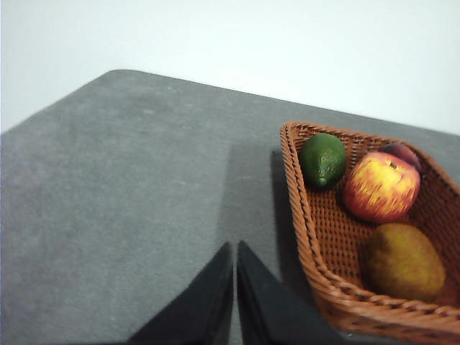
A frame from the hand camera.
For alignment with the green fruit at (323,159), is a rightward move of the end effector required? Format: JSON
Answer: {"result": true}
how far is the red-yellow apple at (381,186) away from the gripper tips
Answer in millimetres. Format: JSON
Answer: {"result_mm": 244}
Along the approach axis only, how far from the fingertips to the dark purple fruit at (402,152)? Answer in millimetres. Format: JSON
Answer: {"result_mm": 269}
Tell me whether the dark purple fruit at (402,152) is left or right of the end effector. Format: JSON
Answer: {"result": "right"}
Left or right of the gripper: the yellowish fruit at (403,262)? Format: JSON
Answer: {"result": "right"}
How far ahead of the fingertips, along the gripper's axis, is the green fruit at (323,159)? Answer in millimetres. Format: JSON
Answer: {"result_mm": 247}
